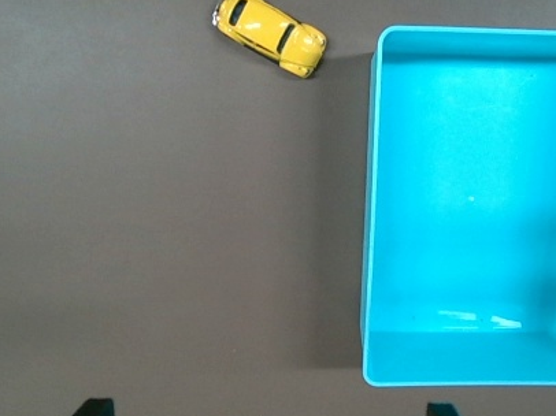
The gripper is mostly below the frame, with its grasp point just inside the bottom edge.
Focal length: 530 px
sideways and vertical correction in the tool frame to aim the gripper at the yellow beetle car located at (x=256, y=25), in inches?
left by 1.4 in; up by 7.9 in
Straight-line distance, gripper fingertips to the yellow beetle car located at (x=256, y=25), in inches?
16.1 in
